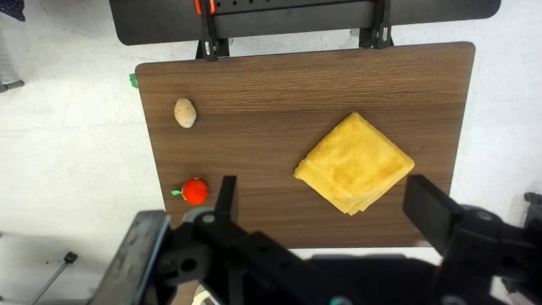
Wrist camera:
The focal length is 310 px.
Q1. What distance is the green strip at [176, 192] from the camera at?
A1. Somewhere near 689 mm.

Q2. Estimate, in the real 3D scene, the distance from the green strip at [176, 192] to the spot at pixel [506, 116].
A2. roughly 1249 mm

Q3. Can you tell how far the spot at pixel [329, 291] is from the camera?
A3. The spot at pixel [329, 291] sits about 73 mm away.

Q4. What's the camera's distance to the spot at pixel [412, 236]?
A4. I'd say 690 mm.

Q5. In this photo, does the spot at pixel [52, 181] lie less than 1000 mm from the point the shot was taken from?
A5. Nope.

